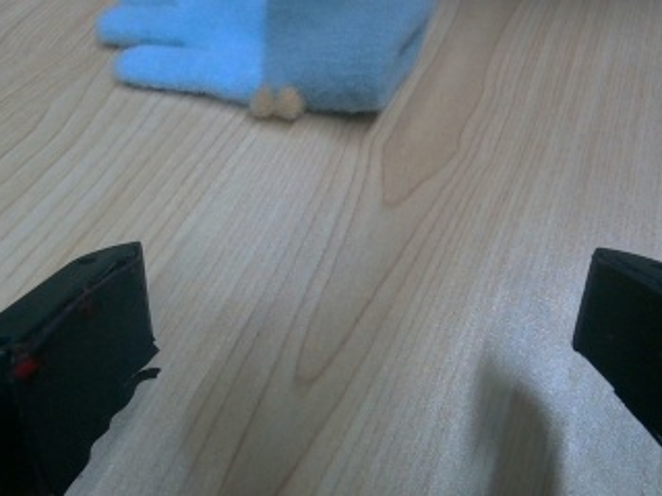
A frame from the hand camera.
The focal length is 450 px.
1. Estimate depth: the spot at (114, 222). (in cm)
Maybe 13.5 cm.
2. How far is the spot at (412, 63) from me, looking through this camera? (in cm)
Roughly 16.9 cm from the viewpoint.
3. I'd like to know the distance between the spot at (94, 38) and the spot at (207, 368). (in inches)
They're about 6.1 in apart.
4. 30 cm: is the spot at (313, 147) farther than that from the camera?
Nope.
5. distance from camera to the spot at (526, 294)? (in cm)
Maybe 12.1 cm.
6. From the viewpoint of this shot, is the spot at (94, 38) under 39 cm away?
Yep.
